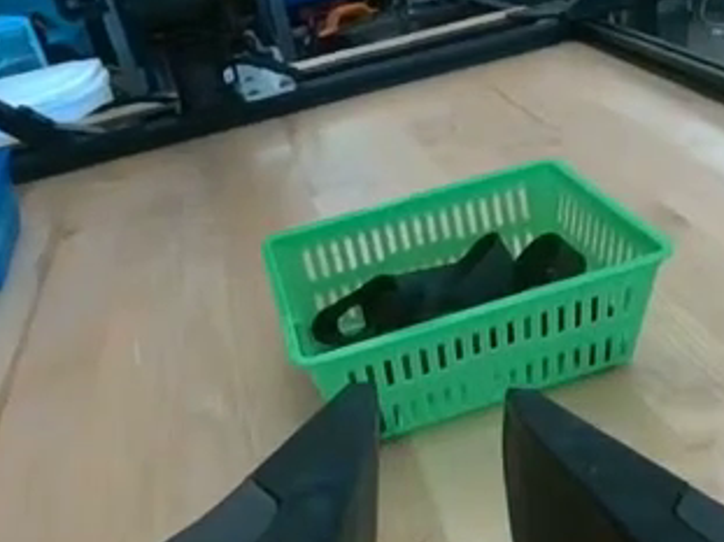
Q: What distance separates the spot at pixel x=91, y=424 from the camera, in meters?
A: Around 0.36 m.
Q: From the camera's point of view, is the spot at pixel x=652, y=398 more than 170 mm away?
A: Yes.
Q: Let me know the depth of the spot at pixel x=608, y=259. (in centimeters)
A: Around 32 cm.
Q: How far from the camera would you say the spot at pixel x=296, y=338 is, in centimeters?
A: Around 29 cm.
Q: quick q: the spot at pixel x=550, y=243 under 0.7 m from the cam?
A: Yes.
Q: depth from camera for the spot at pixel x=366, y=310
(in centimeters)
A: Around 34 cm.
